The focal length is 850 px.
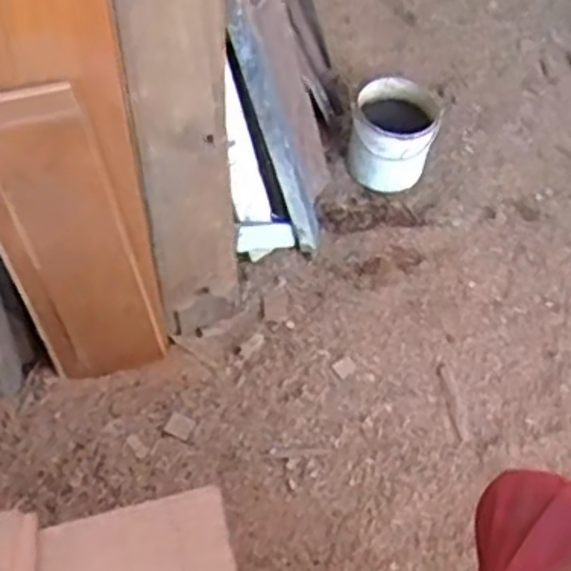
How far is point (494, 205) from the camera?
1879 mm

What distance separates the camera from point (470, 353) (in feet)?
5.347

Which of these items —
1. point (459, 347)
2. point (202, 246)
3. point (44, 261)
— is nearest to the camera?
point (44, 261)

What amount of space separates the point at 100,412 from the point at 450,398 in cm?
62.4

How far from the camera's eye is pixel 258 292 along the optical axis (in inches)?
66.29

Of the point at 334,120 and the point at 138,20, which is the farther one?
the point at 334,120

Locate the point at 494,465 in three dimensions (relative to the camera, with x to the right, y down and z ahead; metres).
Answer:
(0.368, 0.316, 1.502)

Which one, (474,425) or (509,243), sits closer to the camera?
(474,425)

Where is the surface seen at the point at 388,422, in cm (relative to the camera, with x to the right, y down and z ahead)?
(18.4, 24.5, 153.6)

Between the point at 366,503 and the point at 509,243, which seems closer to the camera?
the point at 366,503

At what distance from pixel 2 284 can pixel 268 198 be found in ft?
1.697

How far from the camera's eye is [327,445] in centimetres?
150.4

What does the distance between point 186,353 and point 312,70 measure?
641 millimetres

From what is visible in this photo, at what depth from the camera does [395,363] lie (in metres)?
1.592

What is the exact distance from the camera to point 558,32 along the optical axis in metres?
2.186

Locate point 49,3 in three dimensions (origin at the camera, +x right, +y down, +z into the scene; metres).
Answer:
(-0.291, -0.347, 1.056)

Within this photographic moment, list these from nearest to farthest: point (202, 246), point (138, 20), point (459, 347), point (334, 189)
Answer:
1. point (138, 20)
2. point (202, 246)
3. point (459, 347)
4. point (334, 189)

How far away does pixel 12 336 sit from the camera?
1454 mm

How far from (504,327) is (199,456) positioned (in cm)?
64.6

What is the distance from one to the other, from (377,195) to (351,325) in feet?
1.143

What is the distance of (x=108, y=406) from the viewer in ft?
5.037

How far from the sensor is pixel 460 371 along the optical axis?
1.603 m

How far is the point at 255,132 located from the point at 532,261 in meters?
0.682
